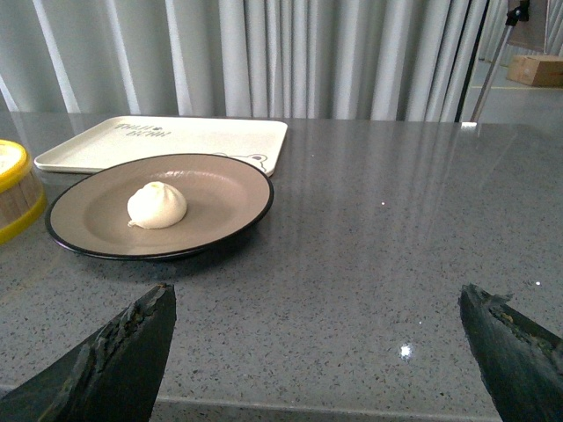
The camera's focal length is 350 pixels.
Tell me the distance from the camera to the plate @ (227, 192). (in inches) Answer: 17
Checking alignment with the plate @ (227, 192): does the arm go left or right? Answer: left
